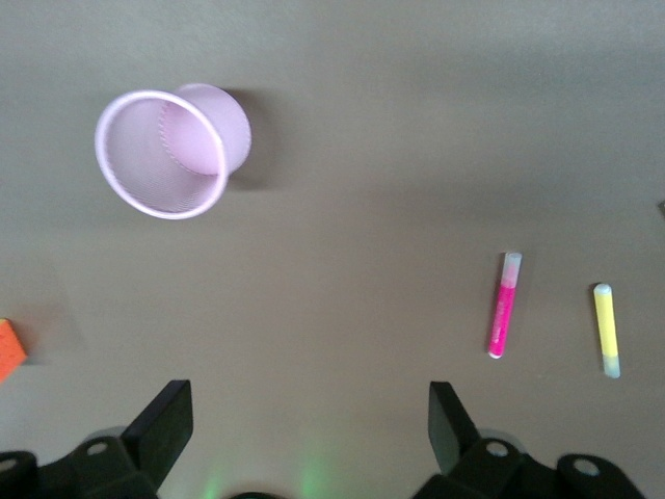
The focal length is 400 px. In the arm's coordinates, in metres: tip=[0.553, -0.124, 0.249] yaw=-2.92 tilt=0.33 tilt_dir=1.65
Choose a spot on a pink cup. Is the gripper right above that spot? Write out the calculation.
Pink cup: pixel (169, 150)
Going straight down, the gripper lands at: (336, 215)
Error right in the image ≈ -0.144 m
Error up in the image ≈ 0.068 m
Image right, in the arm's axes = (cos(yaw), sin(yaw)) = (cos(-2.92), sin(-2.92)) = (-0.976, -0.220)
Image up, in the arm's axes = (-sin(yaw), cos(yaw)) = (0.220, -0.976)
Move = error right * image right + error up * image up = -0.144 * (-0.976, -0.220) + 0.068 * (0.220, -0.976) = (0.156, -0.035) m
New position = tip + move = (0.553, -0.124) + (0.156, -0.035) = (0.709, -0.159) m
Distance to move = sqrt(0.156^2 + (-0.035)^2) = 0.160 m
Lined up (within 0.02 m)? 0.160 >= 0.02, so no
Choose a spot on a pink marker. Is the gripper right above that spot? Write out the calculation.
Pink marker: pixel (513, 259)
Going straight down, the gripper lands at: (336, 215)
Error right in the image ≈ 0.177 m
Error up in the image ≈ -0.046 m
Image right, in the arm's axes = (cos(yaw), sin(yaw)) = (cos(-2.92), sin(-2.92)) = (-0.976, -0.220)
Image up, in the arm's axes = (-sin(yaw), cos(yaw)) = (0.220, -0.976)
Move = error right * image right + error up * image up = 0.177 * (-0.976, -0.220) + (-0.046) * (0.220, -0.976) = (-0.183, 0.006) m
New position = tip + move = (0.553, -0.124) + (-0.183, 0.006) = (0.370, -0.118) m
Distance to move = sqrt((-0.183)^2 + 0.006^2) = 0.183 m
Lined up (within 0.02 m)? 0.183 >= 0.02, so no
